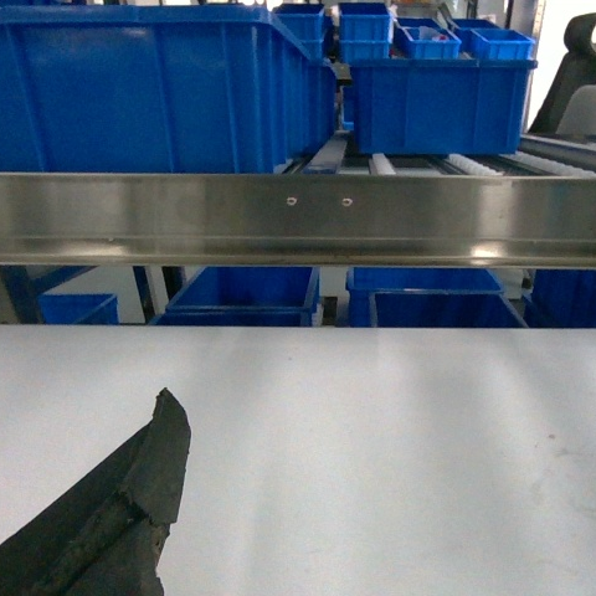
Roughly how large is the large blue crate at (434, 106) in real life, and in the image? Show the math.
Actual size ≈ 31.4 cm
Endpoints: (356, 106), (523, 106)
Size in pixels = 523 − 356 = 167 px
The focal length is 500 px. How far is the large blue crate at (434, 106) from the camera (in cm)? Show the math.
Depth = focal length × actual size ÷ size in pixels = 500 × 31.4 ÷ 167 = 94.0 cm
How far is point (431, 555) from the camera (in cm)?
35.1
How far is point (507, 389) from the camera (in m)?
0.510
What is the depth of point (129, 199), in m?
0.514
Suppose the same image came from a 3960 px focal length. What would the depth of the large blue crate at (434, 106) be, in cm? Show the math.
Depth = focal length × actual size ÷ size in pixels = 3960 × 31.4 ÷ 167 = 744.6 cm
